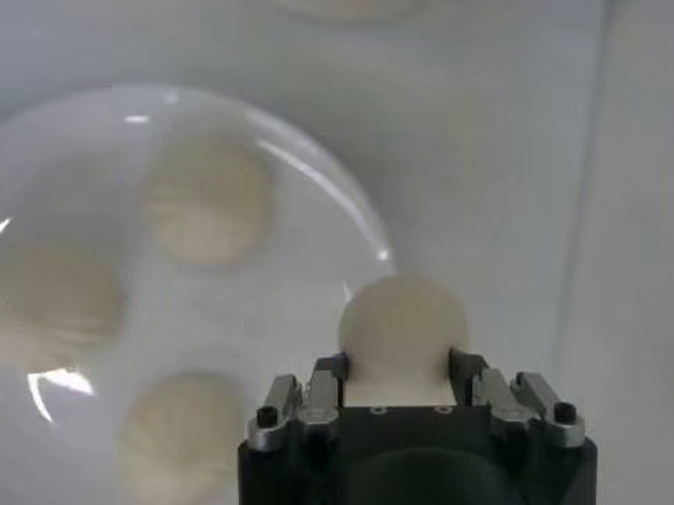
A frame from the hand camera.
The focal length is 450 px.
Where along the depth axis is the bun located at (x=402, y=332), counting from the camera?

Maybe 23.0 centimeters.

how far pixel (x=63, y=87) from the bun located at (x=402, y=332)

Estimated: 26.9 centimeters.

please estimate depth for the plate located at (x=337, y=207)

The depth is 34.3 centimeters.

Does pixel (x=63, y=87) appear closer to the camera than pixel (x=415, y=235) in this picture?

Yes

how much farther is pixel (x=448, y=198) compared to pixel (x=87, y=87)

Pixel (x=448, y=198) is 7.0 centimeters farther back.

